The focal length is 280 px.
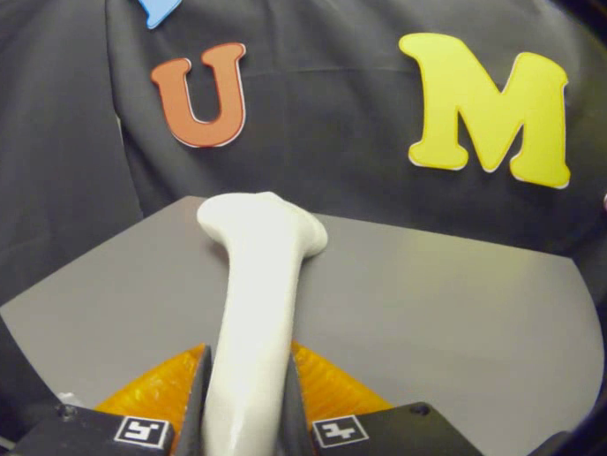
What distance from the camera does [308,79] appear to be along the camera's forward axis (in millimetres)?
496

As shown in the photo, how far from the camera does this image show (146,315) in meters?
0.171

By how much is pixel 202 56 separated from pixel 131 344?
0.694 m

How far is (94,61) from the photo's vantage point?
0.545 m

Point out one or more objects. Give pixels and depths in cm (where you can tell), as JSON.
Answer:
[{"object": "white garment steamer", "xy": [255, 301]}, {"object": "orange garment", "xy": [333, 384], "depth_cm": 9.9}, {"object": "grey table", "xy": [436, 318], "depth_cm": 17.8}]

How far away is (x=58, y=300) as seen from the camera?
17.0 cm

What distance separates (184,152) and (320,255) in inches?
23.80

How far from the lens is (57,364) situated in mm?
112

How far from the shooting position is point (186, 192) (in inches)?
28.32

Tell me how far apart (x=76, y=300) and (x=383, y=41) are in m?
0.632

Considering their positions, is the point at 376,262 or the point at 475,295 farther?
the point at 376,262

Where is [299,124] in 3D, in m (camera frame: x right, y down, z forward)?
(-0.001, -0.246, 0.555)

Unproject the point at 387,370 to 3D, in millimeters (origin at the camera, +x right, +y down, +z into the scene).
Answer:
(53, 93, 140)

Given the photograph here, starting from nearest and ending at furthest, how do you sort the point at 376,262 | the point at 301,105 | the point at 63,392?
the point at 63,392 → the point at 376,262 → the point at 301,105

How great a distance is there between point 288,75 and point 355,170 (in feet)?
0.861

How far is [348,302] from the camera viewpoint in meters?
0.198

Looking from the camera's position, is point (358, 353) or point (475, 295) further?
point (475, 295)

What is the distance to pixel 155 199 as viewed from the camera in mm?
800
